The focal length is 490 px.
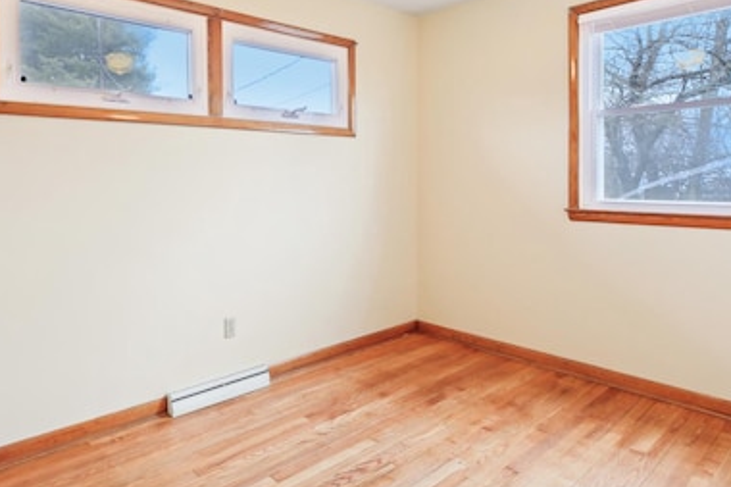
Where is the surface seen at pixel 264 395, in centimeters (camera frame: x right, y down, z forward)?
(-60, 84, 285)

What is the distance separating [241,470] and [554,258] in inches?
88.7

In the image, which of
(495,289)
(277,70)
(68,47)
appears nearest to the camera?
(68,47)

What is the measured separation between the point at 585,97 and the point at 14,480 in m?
3.53

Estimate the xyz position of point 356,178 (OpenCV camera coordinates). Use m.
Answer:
(-0.08, -0.48, 3.48)

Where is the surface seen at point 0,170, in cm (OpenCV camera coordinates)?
(-156, -31, 188)

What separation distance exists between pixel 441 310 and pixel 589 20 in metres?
2.22

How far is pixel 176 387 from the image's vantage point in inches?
103

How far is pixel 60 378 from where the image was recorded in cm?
218

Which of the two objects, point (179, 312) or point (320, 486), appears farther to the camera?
point (179, 312)

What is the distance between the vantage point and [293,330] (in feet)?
10.4

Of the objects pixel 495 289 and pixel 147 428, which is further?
pixel 495 289

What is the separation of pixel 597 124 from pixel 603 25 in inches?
22.9

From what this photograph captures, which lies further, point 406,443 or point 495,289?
point 495,289

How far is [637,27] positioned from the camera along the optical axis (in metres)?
2.93

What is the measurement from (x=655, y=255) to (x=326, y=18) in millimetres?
2404

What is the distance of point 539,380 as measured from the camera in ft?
10.7

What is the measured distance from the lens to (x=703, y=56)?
108 inches

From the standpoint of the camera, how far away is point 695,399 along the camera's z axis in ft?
9.67

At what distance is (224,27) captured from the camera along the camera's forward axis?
2.57 m

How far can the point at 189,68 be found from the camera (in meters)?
2.47

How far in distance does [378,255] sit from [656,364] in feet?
5.71

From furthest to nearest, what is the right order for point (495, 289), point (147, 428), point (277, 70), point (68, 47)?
point (495, 289), point (277, 70), point (147, 428), point (68, 47)
